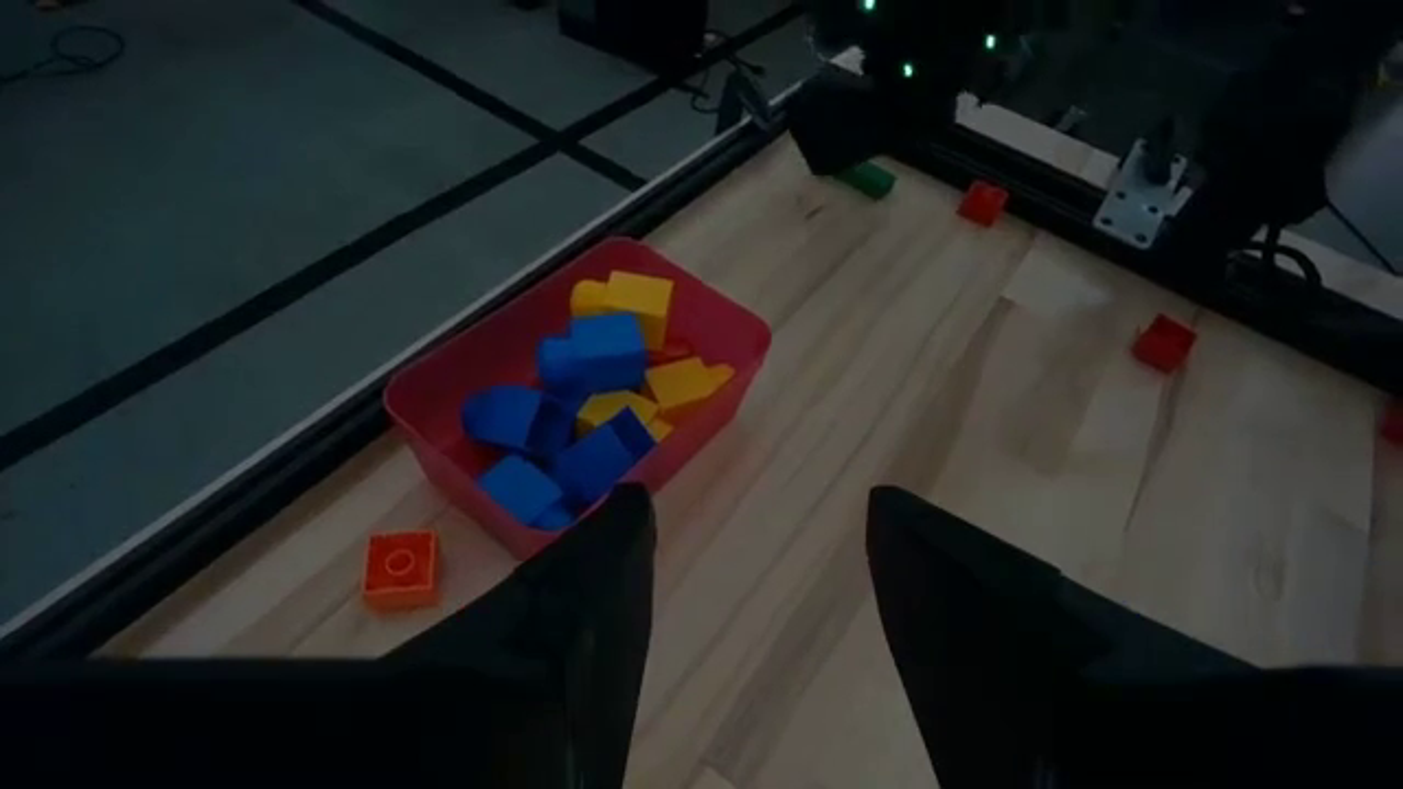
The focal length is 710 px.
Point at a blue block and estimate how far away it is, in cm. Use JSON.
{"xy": [518, 485], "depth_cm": 36.4}
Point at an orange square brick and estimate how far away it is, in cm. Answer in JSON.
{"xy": [397, 588], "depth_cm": 33.3}
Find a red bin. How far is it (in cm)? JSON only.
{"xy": [485, 360], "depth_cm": 39.8}
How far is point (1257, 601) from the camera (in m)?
0.418
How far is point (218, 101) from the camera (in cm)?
205.5
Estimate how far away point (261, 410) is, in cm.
141.7
